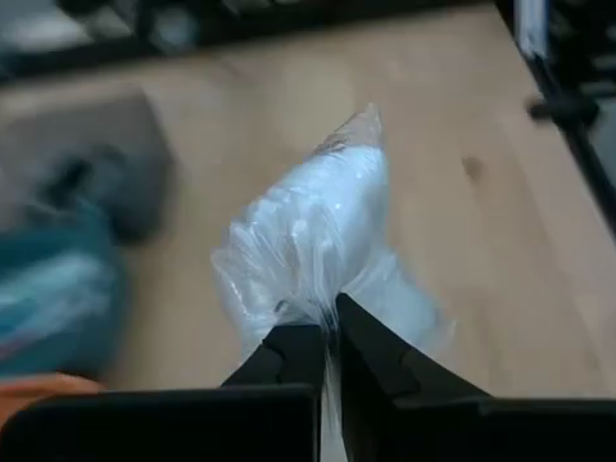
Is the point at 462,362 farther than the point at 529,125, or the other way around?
the point at 529,125

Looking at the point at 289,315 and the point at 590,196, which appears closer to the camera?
the point at 289,315

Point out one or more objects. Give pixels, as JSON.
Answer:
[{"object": "crumpled white clear-wrapped packet", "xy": [313, 244]}]

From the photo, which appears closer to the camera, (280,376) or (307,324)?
(280,376)

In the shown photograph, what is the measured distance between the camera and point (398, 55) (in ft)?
1.65

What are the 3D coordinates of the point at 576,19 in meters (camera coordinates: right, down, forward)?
(0.304, -0.239, 0.485)

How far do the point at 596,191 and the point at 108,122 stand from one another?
491 millimetres

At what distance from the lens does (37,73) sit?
603mm

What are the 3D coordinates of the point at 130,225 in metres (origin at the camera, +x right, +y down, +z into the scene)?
(-0.167, -0.005, 0.380)

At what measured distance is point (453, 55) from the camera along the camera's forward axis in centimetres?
48.8

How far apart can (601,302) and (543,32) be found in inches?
12.45

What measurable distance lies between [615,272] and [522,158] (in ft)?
0.42

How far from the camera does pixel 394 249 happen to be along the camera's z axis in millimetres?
360

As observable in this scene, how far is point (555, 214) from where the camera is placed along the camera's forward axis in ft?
1.17

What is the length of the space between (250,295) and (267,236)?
15mm

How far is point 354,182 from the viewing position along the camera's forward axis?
4.73 inches

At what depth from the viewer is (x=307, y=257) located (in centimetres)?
10.2

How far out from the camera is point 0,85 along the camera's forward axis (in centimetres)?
60.1
